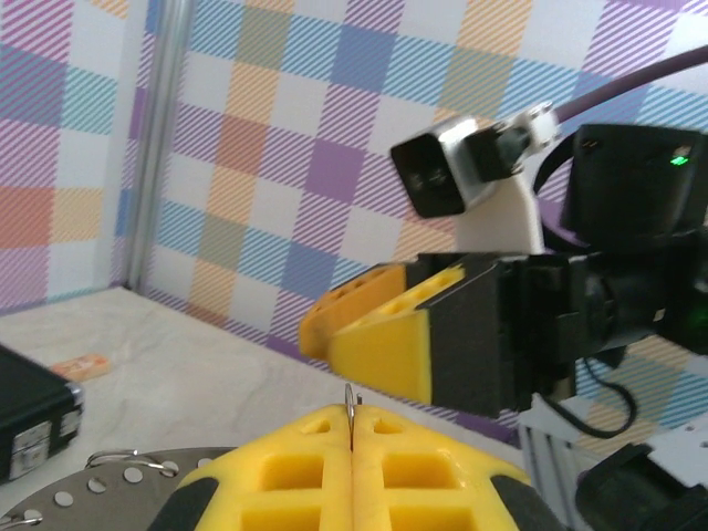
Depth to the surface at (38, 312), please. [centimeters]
61.1 cm or so.

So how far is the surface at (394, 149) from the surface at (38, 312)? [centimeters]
approx 62.3 cm

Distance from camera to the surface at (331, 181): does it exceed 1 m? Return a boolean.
False

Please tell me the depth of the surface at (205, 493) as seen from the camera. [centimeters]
It's roughly 6.0 cm from the lens.

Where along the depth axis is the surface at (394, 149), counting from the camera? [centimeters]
About 21.3 cm from the camera.

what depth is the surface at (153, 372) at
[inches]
About 21.6 in.

